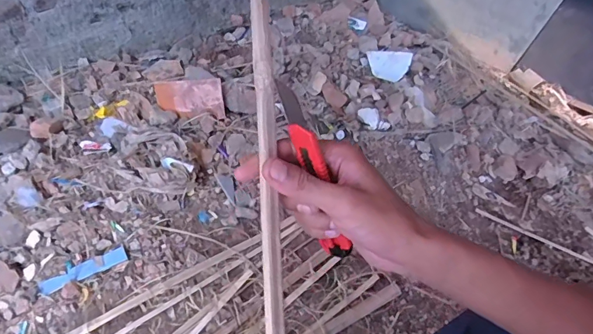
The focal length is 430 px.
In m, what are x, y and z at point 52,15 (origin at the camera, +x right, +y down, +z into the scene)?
(-0.746, -0.462, 1.301)

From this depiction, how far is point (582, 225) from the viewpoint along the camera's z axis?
3.644 feet

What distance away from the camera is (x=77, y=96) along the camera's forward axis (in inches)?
51.76

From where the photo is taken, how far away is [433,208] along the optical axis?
1.142m

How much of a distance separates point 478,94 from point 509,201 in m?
0.394

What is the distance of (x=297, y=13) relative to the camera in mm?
1655

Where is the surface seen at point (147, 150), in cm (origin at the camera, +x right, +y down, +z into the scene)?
(-39.6, -4.4, 113.6)

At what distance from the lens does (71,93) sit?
1.316 metres

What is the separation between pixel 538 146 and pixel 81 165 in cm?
128.2

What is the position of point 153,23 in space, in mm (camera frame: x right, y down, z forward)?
(-489, -489, 1455)

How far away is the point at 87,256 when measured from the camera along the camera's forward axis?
1.026 meters

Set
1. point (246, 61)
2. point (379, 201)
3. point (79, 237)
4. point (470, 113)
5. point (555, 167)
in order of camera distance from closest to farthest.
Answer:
point (379, 201) < point (79, 237) < point (555, 167) < point (470, 113) < point (246, 61)

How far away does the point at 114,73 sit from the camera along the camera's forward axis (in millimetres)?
1397

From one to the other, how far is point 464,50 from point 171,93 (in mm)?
1017

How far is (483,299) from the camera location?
340 millimetres

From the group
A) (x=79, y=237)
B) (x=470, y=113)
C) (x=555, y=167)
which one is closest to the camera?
(x=79, y=237)

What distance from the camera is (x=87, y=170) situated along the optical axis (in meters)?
1.118

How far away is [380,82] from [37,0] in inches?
43.08

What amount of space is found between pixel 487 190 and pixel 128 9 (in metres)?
1.242

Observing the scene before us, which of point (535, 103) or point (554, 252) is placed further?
point (535, 103)

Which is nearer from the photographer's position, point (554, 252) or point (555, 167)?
point (554, 252)

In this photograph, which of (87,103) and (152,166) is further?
(87,103)

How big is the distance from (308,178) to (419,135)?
3.544 feet
